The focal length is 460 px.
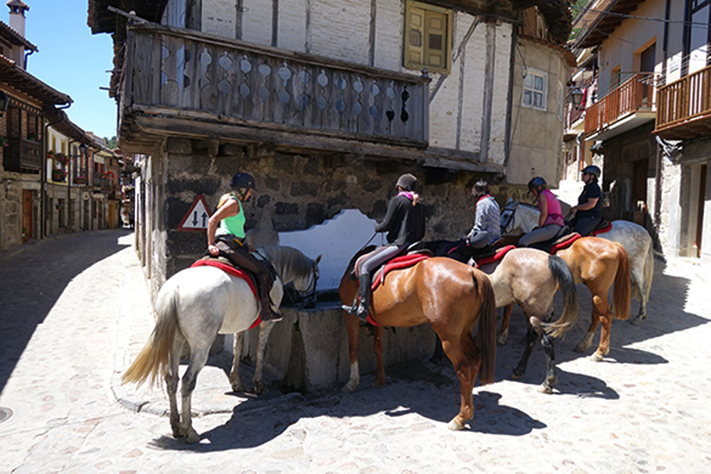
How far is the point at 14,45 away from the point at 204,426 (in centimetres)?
2688

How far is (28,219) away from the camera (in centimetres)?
2275

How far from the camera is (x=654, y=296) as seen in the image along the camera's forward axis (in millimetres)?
9578

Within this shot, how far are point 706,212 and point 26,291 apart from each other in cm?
1729

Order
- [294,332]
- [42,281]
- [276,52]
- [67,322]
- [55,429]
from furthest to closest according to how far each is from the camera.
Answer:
[42,281], [67,322], [276,52], [294,332], [55,429]

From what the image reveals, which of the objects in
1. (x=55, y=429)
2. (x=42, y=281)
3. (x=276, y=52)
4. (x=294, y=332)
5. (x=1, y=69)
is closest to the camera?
(x=55, y=429)

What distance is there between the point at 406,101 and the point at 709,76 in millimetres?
8425

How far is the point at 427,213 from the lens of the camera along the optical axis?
9.78m

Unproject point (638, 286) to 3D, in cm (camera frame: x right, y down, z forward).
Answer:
(496, 86, 812)

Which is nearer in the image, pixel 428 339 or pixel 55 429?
pixel 55 429

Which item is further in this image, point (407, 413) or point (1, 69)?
point (1, 69)

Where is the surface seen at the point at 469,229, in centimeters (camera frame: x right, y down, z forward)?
(256, -18, 1039)

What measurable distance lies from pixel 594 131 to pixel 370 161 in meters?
13.1

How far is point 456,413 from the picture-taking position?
16.5 ft

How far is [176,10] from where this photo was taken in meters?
8.11

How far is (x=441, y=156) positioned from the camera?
31.0 feet

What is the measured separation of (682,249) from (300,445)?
520 inches

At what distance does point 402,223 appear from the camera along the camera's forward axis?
541 centimetres

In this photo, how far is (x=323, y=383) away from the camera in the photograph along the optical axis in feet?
18.7

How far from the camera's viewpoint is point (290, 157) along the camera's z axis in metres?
7.78

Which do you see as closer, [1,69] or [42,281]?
[42,281]

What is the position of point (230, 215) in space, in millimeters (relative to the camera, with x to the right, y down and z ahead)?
(-1334, -227, 4934)

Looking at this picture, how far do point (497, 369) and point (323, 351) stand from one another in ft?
8.03
